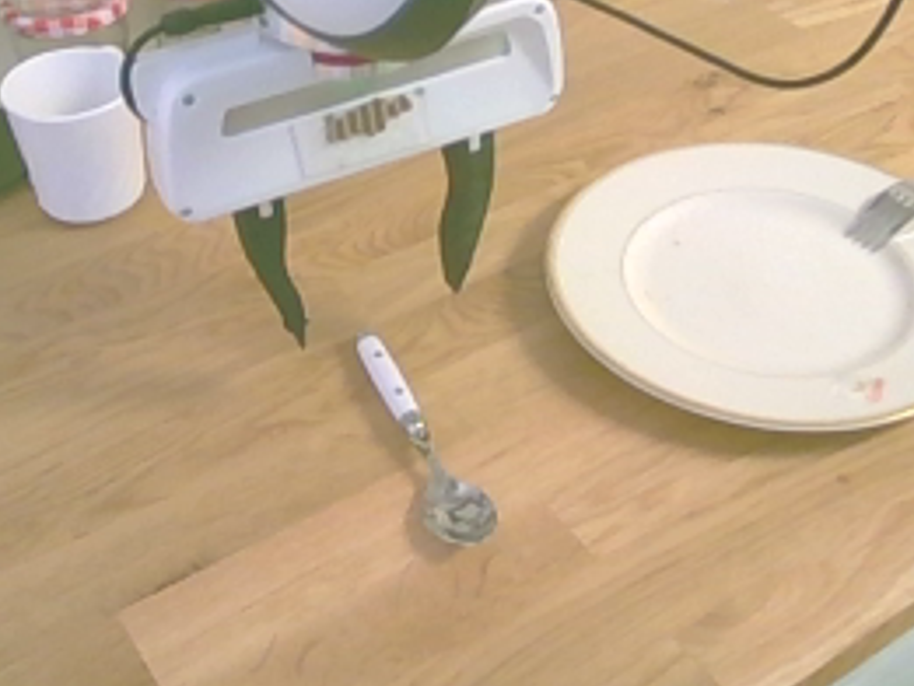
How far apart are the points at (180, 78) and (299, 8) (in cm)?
14.6
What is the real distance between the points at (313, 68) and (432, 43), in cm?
16.3
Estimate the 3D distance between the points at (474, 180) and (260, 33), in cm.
14.1
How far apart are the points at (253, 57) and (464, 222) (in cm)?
15.8
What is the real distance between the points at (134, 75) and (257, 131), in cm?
5.8
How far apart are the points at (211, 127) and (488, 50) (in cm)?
13.5
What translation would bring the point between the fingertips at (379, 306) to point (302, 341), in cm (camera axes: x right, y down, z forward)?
-3.7, 1.6, -2.5
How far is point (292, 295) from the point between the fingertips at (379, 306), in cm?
6.0
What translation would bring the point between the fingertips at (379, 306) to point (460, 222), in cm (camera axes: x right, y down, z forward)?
4.1, -4.4, -2.1
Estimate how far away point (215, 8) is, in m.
0.582
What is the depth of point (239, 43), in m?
0.591
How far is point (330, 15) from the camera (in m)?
0.439
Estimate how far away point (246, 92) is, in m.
0.592
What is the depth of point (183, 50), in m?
0.584
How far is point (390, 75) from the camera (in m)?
0.623
